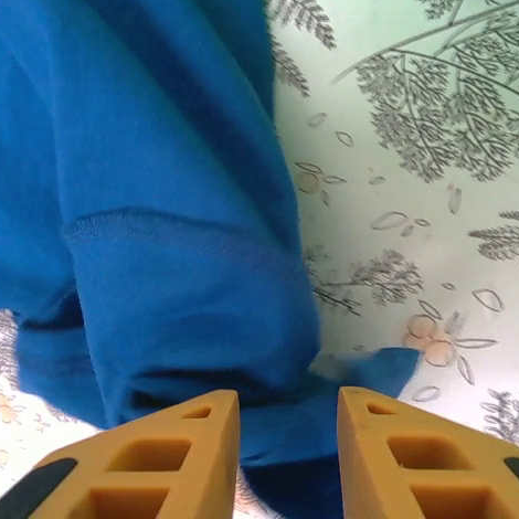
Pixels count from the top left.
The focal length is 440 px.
end effector tip to the inside-out t-shirt near (152, 211) distance (inches): 2.5
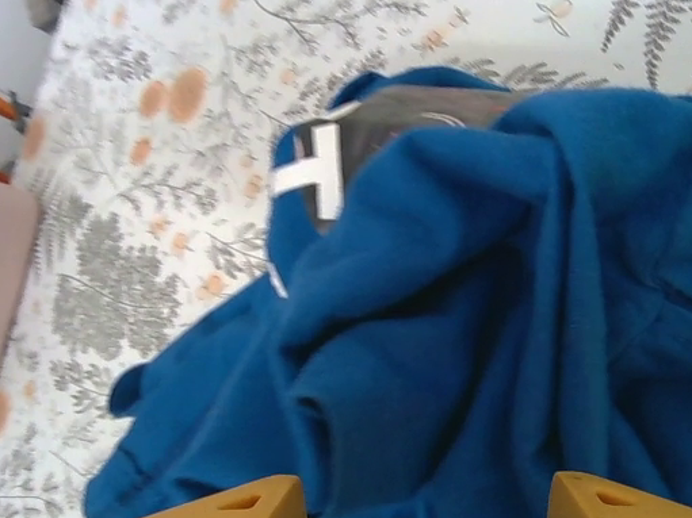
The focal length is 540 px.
end effector tip to the white tag near (314, 167) distance (inches): 4.2
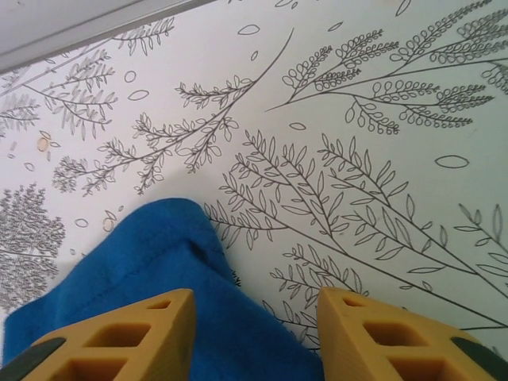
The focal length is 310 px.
end effector tip to the blue cloth near (159, 263) distance (inches): 1.5
